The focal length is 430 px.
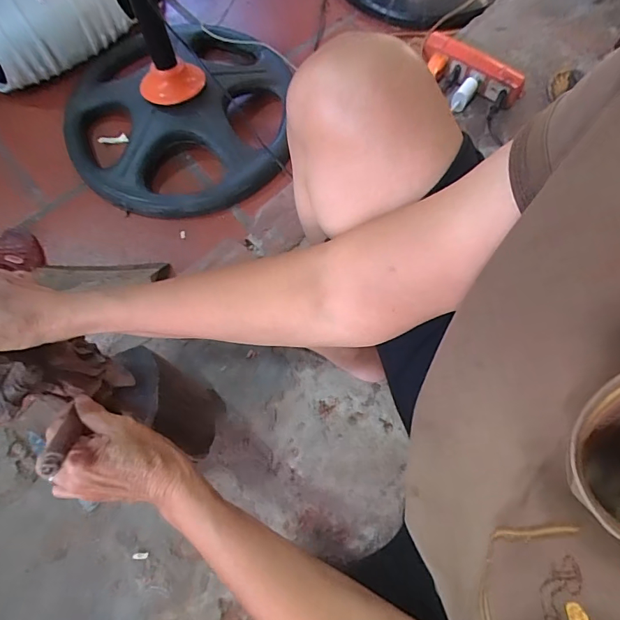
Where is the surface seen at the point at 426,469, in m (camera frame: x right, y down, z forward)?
(0.074, 0.101, 0.273)

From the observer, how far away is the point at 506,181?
220 millimetres

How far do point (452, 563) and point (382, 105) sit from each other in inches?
11.33

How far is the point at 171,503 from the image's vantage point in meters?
0.352

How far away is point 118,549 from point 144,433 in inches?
11.81

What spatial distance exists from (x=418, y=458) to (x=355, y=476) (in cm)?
35.1

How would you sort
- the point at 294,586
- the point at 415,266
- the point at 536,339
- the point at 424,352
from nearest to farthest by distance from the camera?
the point at 536,339
the point at 415,266
the point at 294,586
the point at 424,352

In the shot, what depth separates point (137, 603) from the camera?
540 mm

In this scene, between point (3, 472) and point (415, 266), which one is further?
point (3, 472)

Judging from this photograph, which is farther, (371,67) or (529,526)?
(371,67)

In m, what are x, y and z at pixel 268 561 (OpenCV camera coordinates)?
(-0.031, 0.185, 0.316)

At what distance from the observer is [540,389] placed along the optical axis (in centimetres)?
22.8

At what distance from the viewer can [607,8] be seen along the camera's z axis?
83.1cm

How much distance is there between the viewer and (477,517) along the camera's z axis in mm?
254

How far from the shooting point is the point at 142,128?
766 millimetres

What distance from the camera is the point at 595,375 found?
20.5 cm

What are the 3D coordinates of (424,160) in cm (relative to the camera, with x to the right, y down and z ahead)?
(7.8, -10.1, 29.1)

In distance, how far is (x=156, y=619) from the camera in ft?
1.766

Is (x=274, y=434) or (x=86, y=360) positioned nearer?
(x=86, y=360)

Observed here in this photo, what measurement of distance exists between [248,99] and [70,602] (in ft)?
2.782

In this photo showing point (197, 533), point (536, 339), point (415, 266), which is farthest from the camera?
point (197, 533)

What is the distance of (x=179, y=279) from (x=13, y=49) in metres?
0.696

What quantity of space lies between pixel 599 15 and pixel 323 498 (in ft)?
3.349
